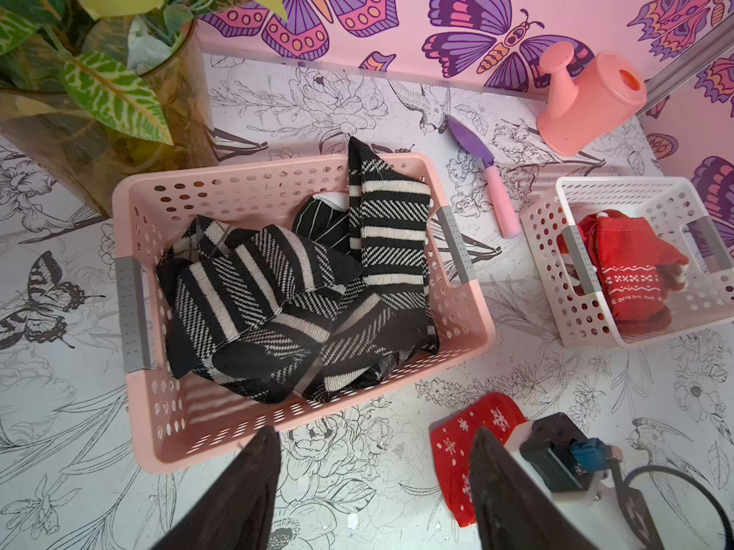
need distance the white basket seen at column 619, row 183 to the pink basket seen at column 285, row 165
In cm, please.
The real-world distance between the white basket seen at column 619, row 183 and the pink basket seen at column 285, row 165 is approximately 46.7cm.
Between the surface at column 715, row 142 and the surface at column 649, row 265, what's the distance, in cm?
The surface at column 649, row 265 lies at a distance from the surface at column 715, row 142 of about 41.2cm.
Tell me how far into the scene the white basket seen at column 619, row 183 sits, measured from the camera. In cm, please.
From the lens, the white basket seen at column 619, row 183 is about 43.4cm away.
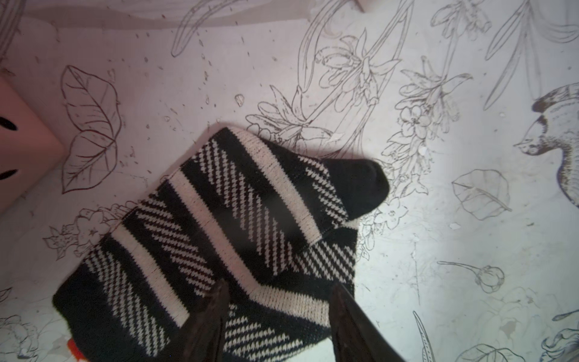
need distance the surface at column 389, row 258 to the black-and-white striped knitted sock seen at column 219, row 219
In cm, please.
The real-world distance between the surface at column 389, row 258 and the black-and-white striped knitted sock seen at column 219, row 219 is approximately 11.6cm.
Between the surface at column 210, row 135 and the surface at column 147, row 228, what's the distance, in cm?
The surface at column 147, row 228 lies at a distance from the surface at column 210, row 135 of about 6.0cm.
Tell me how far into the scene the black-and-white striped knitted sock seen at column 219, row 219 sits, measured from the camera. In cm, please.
From the lens, the black-and-white striped knitted sock seen at column 219, row 219 is about 10.8cm away.
